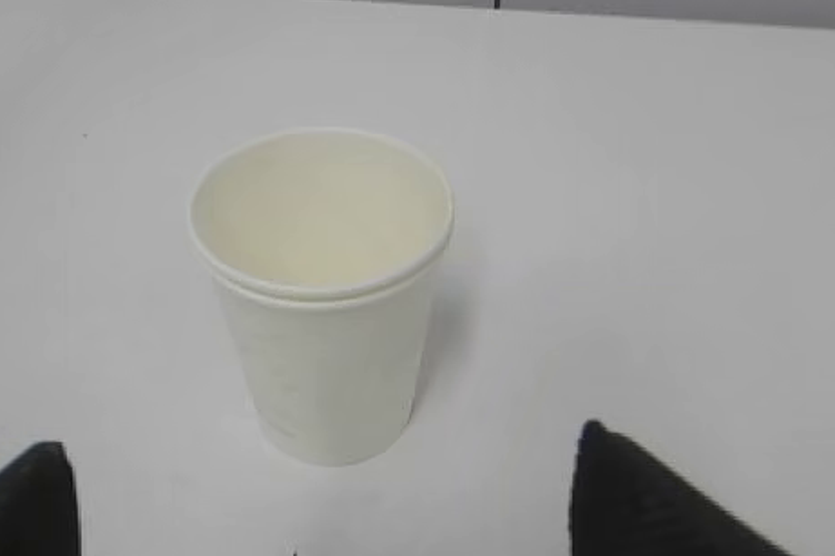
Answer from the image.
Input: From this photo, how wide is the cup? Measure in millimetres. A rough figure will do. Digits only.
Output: 62
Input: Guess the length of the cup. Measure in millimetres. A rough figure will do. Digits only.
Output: 100
